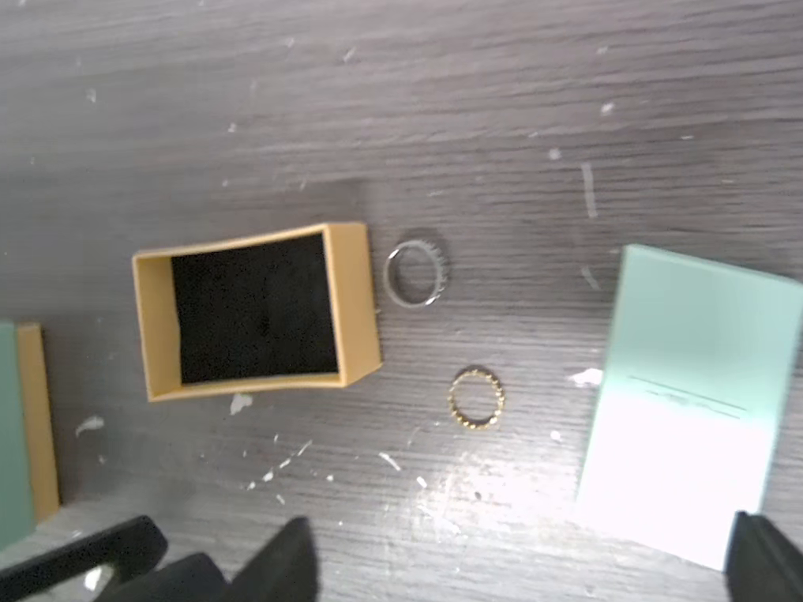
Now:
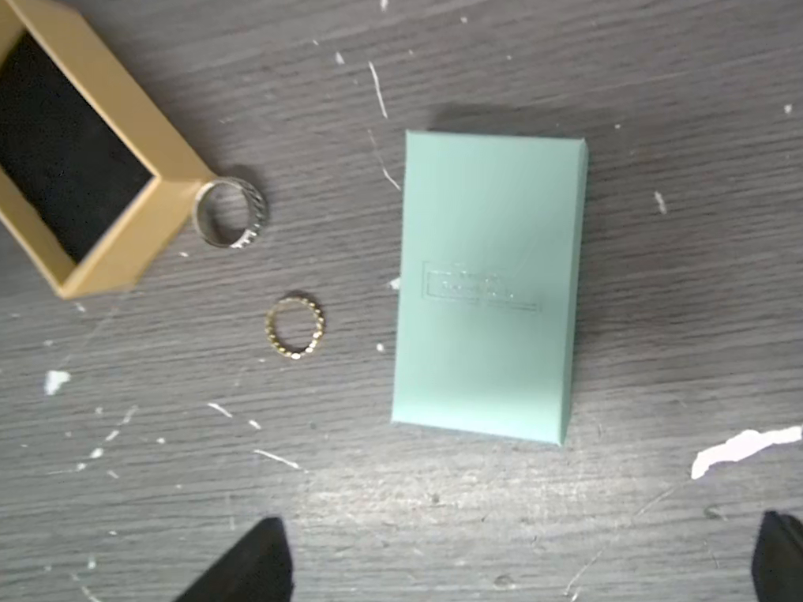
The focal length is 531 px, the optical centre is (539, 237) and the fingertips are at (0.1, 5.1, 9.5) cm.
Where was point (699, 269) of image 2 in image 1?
out of view
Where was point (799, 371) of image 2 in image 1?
out of view
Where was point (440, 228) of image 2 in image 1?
[648, 346]
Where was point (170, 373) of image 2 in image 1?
[348, 417]
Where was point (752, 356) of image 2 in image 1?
out of view
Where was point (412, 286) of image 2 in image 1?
[612, 396]
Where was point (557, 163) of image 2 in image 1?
[778, 303]
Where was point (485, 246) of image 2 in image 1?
[693, 371]
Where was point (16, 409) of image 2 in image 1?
[200, 420]
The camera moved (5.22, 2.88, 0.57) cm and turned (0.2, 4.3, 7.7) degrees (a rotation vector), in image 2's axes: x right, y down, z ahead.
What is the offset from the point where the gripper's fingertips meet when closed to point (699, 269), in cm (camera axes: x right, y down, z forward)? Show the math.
Same point in image 1: out of view, so can't triangulate
Estimated depth ≈ 15.5 cm
Right of the camera = (x - centre x) · depth / focal length = (699 - 539) · 15.5 / 531 = 4.7 cm
Down from the camera = (y - centre y) · depth / focal length = (269 - 237) · 15.5 / 531 = 0.9 cm
From the fingertips = (right, down, depth) - fingertips = (4.7, 0.9, 15.5) - (0.1, 5.1, 9.5) = (4.6, -4.2, 6.0) cm
Is that point where the fingertips would close? no
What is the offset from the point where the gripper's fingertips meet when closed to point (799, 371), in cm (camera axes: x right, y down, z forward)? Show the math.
Same point in image 1: out of view, so can't triangulate
Estimated depth ≈ 15.2 cm
Right of the camera ≈ 7.5 cm
Down from the camera ≈ 3.6 cm
From the fingertips = (right, down, depth) - fingertips = (7.5, 3.6, 15.2) - (0.1, 5.1, 9.5) = (7.4, -1.5, 5.7) cm
Is that point where the fingertips would close? no
